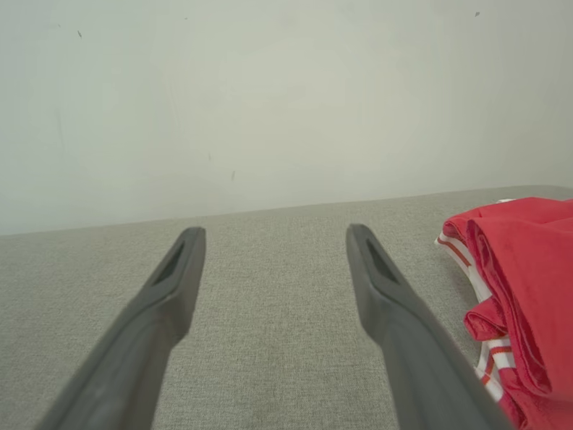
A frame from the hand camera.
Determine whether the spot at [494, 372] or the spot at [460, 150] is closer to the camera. In this photo, of the spot at [494, 372] and the spot at [460, 150], the one closer to the camera is the spot at [494, 372].
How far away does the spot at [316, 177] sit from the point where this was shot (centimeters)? The range from the camera to the spot at [316, 177] is 63.9 centimetres.
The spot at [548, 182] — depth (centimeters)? The spot at [548, 182] is at a depth of 62.8 centimetres.
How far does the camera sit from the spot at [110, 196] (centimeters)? From the look of it, the spot at [110, 196] is 66.1 centimetres from the camera.
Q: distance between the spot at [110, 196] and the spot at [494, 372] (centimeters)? The spot at [494, 372] lies at a distance from the spot at [110, 196] of about 65.9 centimetres.
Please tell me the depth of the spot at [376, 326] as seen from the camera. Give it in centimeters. The image puts the spot at [376, 326] at a depth of 8.5 centimetres.
